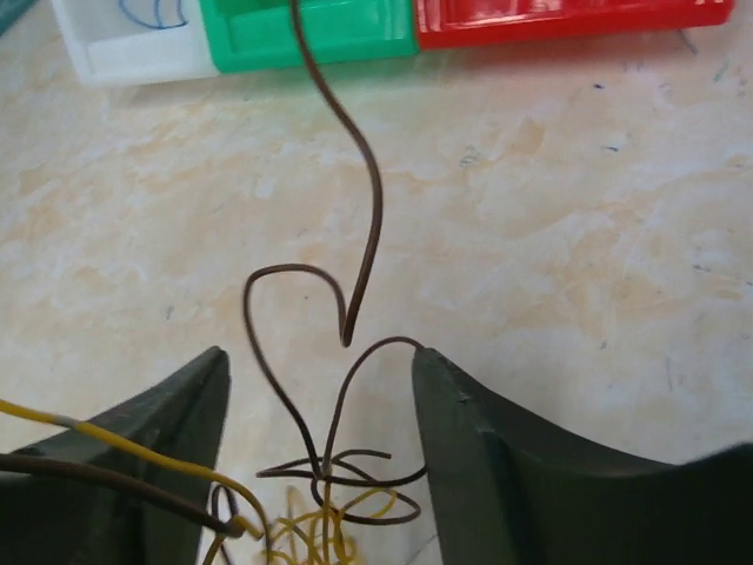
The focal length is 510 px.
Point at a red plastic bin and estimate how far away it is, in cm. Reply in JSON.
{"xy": [455, 22], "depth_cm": 22.4}
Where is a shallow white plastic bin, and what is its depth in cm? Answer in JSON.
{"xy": [126, 53], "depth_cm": 31.9}
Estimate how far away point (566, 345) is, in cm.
18.6
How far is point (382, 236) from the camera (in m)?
0.237
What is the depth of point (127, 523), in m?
0.073
